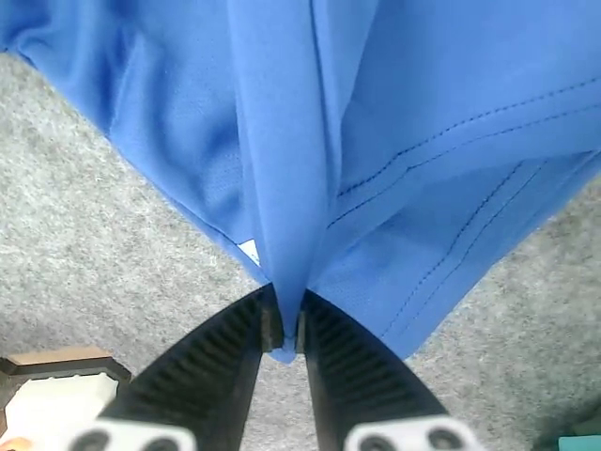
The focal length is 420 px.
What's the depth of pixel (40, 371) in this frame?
22.6cm
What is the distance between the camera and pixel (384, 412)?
8.1cm
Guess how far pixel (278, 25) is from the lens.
10.0cm
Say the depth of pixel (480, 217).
15.7cm
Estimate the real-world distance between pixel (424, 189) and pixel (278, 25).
8.1cm
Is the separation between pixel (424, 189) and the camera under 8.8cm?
No
